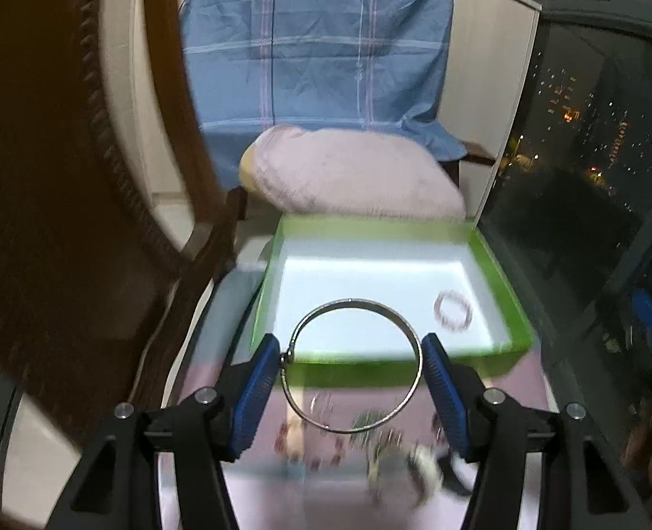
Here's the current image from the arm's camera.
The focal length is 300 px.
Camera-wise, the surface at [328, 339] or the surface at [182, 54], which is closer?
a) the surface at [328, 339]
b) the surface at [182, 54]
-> b
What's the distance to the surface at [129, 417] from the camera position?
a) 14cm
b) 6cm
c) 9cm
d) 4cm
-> b
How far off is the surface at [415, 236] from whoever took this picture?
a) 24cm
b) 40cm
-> b
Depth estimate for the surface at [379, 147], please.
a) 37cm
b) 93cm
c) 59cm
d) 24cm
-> c
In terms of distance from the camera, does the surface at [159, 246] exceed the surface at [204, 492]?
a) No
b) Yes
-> b
